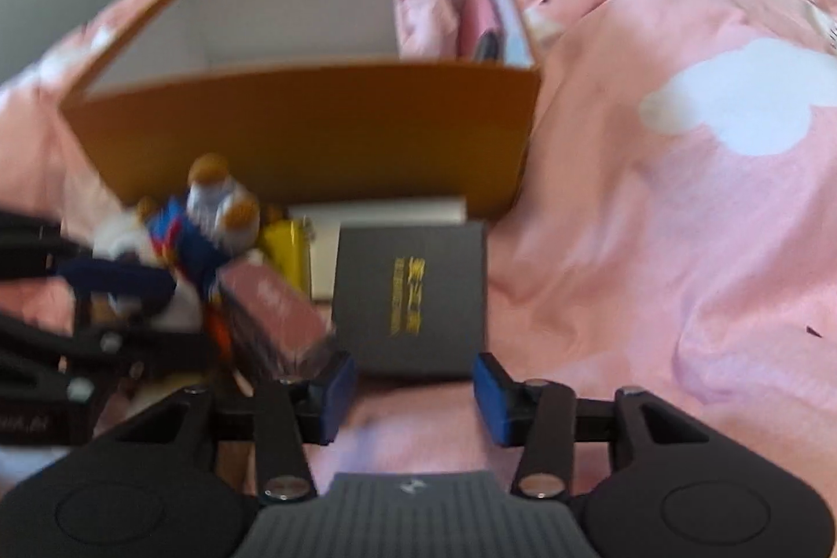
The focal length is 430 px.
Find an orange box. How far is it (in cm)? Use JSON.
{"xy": [323, 102], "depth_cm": 20.6}
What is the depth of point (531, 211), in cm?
25.4
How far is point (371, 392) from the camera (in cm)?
20.1
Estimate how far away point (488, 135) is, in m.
0.219
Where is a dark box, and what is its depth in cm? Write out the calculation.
Pixel: (410, 288)
Edges: (409, 226), (409, 378)
Span in the image = 378 - 226 = 152 px
True span ≈ 6.6 cm
Distance from the camera = focal length × true span / span in the image = 430 × 6.6 / 152 = 18.7 cm
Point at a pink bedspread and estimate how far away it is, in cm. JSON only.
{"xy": [700, 212], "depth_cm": 19.3}
